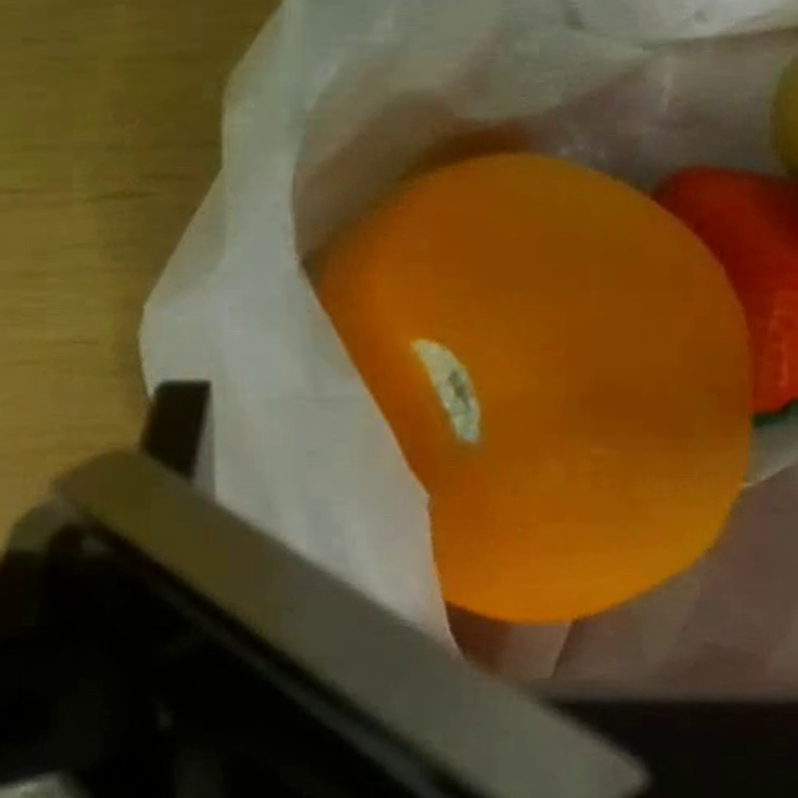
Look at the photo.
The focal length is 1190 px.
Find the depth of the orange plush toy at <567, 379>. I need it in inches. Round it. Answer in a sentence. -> The orange plush toy at <567, 379> appears at a camera distance of 7 in.
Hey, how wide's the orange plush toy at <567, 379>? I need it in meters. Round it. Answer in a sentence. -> To fit around the orange plush toy at <567, 379>, the fingers should spread 0.06 m.
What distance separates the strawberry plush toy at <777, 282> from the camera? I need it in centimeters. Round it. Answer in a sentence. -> The strawberry plush toy at <777, 282> lies at roughly 21 cm from the camera.
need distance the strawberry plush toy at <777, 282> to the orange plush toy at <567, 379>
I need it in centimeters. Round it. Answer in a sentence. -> The real-world distance between the strawberry plush toy at <777, 282> and the orange plush toy at <567, 379> is approximately 5 cm.
